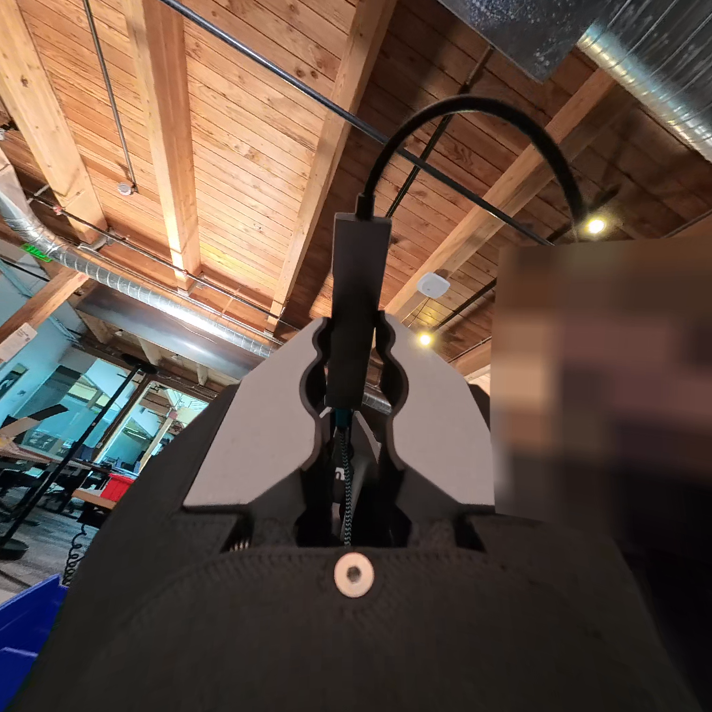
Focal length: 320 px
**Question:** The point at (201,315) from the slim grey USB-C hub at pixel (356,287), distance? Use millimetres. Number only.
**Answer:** 4325

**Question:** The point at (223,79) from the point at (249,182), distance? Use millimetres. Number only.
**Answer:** 770

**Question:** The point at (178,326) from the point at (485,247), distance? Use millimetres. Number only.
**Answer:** 4015

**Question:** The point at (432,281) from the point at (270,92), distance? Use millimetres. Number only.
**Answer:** 1866

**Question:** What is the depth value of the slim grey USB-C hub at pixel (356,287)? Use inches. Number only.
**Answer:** 5.5

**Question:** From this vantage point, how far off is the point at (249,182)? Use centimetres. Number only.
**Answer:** 298.0

